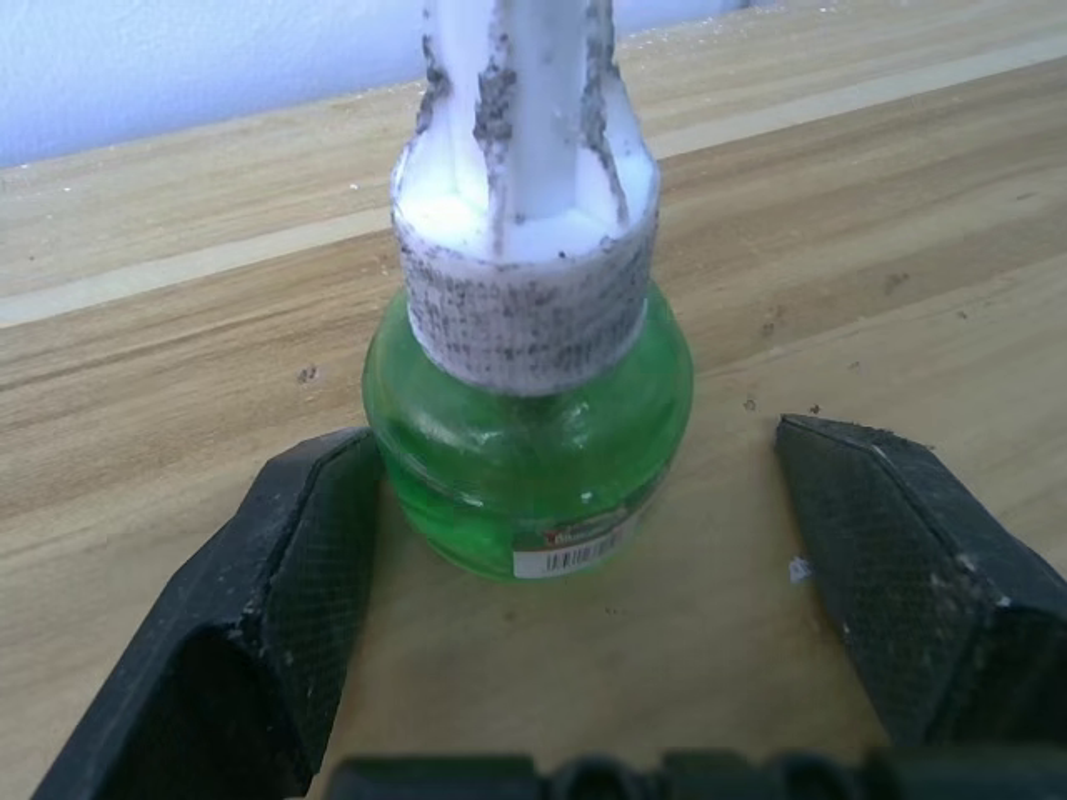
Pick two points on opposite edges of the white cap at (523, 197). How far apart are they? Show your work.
Real size ≈ 2.3 cm
Edge pixels: (394, 197), (657, 197)
Size in pixels = 657 − 394 = 263 px
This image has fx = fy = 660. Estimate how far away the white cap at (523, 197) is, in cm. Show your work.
Distance from the camera = focal length × real size / size in pixels = 660 × 2.3 / 263 = 5.8 cm
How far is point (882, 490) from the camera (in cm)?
7.5
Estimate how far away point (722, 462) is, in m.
0.10
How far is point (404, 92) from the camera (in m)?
0.17
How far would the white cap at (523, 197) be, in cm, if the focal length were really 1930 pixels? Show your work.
Distance from the camera = focal length × real size / size in pixels = 1930 × 2.3 / 263 = 16.9 cm
